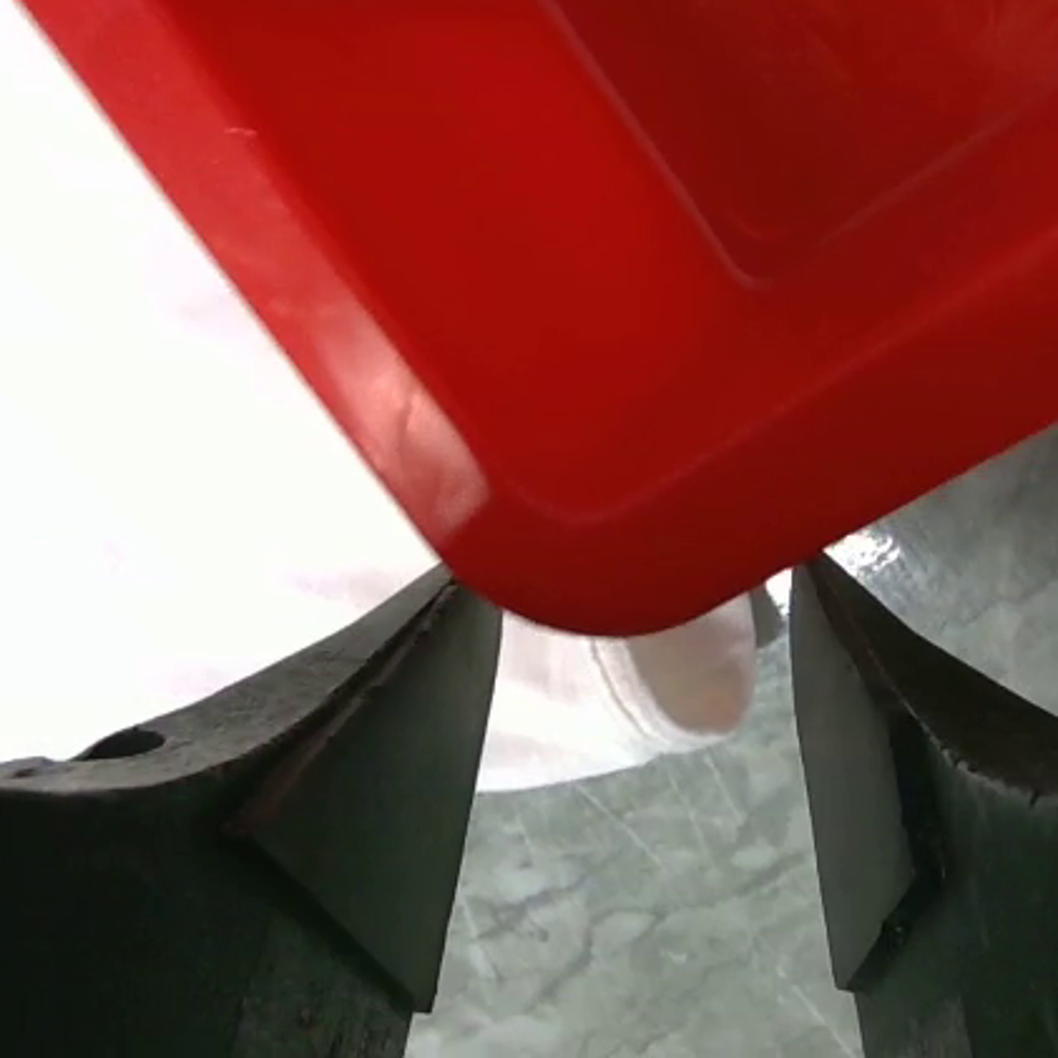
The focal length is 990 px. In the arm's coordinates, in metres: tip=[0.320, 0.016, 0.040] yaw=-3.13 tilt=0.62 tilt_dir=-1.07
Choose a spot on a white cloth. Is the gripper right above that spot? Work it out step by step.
White cloth: pixel (111, 511)
Going straight down, the gripper lands at: (703, 500)
Gap right in the picture ~ -0.138 m
Gap up in the picture ~ -0.019 m
Picture right, in the arm's axes = (cos(yaw), sin(yaw)) = (cos(-3.13), sin(-3.13)) = (-1.000, -0.012)
Picture up, in the arm's axes = (-sin(yaw), cos(yaw)) = (0.012, -1.000)
Move = gap right * picture right + gap up * picture up = -0.138 * (-1.000, -0.012) + (-0.019) * (0.012, -1.000) = (0.138, 0.021) m
Goal = tip + move = (0.320, 0.016) + (0.138, 0.021) = (0.458, 0.037) m
Distance to move = sqrt(0.138**2 + 0.021**2) = 0.140 m
Lined up (within 0.02 m)? 0.140 >= 0.02, so no
